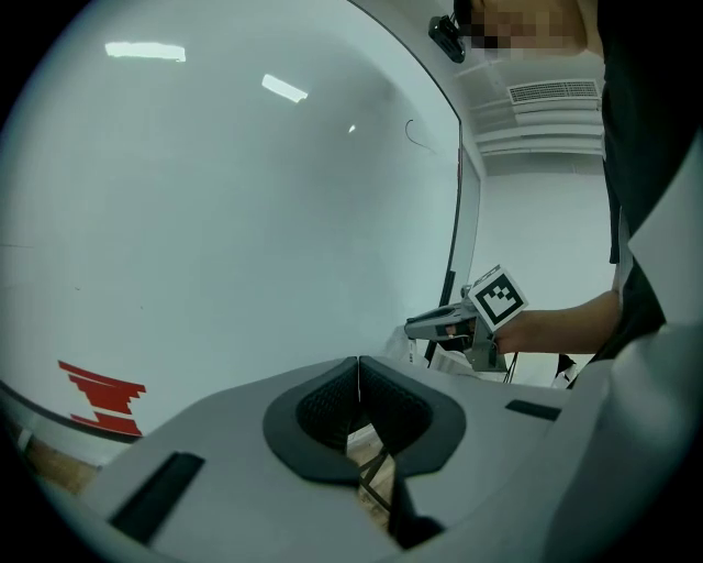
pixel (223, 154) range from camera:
11.0cm
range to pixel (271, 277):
16.5cm
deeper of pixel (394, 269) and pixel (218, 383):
Pixel (394, 269)
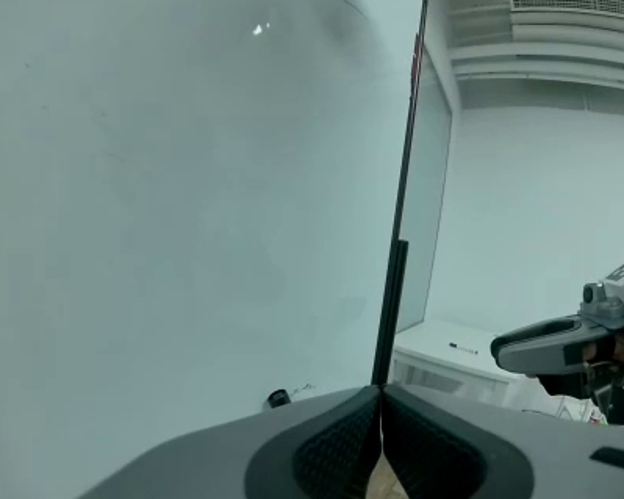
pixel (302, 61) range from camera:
18.2cm
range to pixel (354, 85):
23.5cm
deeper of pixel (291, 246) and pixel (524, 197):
Pixel (524, 197)
